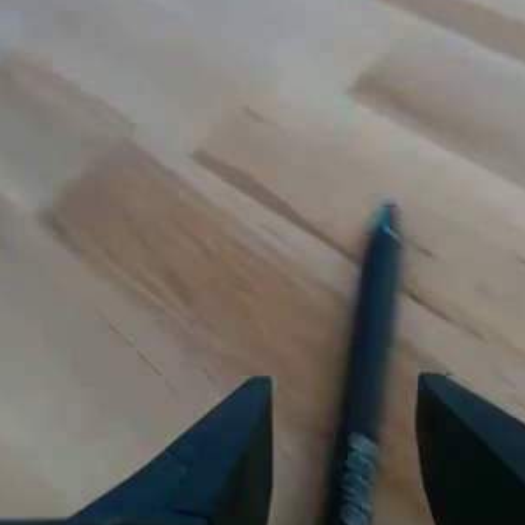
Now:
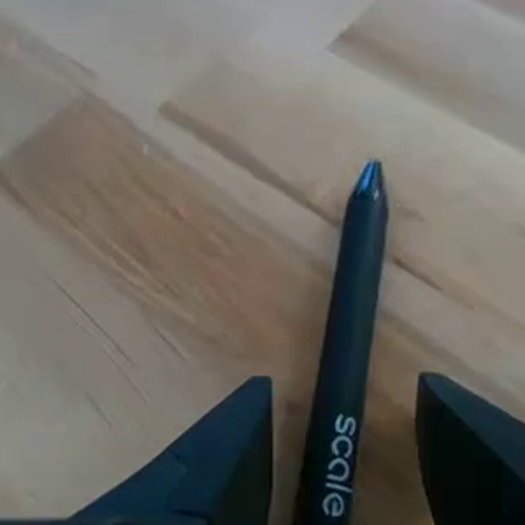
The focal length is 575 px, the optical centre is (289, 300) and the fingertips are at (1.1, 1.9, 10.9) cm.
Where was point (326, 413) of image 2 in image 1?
[346, 433]
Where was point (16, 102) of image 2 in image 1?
[61, 149]
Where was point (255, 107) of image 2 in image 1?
[279, 152]
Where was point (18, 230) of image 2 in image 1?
[68, 268]
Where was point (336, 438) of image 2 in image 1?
[350, 453]
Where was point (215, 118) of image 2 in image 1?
[242, 163]
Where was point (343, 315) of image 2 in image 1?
[363, 345]
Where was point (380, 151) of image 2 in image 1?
[395, 192]
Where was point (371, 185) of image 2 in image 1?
[387, 225]
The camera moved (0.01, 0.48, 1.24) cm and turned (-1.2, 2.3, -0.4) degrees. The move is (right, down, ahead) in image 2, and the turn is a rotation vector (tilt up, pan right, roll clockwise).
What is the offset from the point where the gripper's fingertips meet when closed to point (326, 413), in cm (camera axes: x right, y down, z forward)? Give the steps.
Same point in image 1: (346, 433)
Lens distortion: small, but there's too little parallax to triangulate reliably
Depth by eye ≈ 10.9 cm
Right of the camera = (x - centre x) * depth / focal length = (326 - 289) * 10.9 / 575 = 0.7 cm
Down from the camera = (y - centre y) * depth / focal length = (413 - 300) * 10.9 / 575 = 2.1 cm
From the fingertips = (right, down, depth) - fingertips = (0.7, 2.1, 10.9) - (1.1, 1.9, 10.9) = (-0.4, 0.2, 0.0) cm
If I closed now, would that point be between the fingertips? yes
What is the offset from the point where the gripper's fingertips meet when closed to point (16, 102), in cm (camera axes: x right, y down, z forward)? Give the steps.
Same point in image 1: (61, 149)
Lens distortion: small
With the camera's turn undone = (61, 149) rotated by (1.2, -2.3, 0.4) degrees = (34, 132)
Shift in y = 132 - 102 = 30 px
Pixels from centre = 132 - 300 = -168 px
Depth = (focal length * move down - pixels from centre * move ahead) / shift = (575 * 0.48 - (-168) * 1.24) / 30 = (276 - (-208.32)) / 30 = 484.32 / 30 = 16.1 cm
Right of the camera = (x - centre x) * depth / focal length = (16 - 289) * 16.1 / 575 = -7.6 cm
Down from the camera = (y - centre y) * depth / focal length = (102 - 300) * 16.1 / 575 = -5.5 cm
From the fingertips = (right, down, depth) - fingertips = (-7.6, -5.5, 16.1) - (1.1, 1.9, 10.9) = (-8.7, -7.4, 5.2) cm
If I closed now, would that point be between the fingertips? no
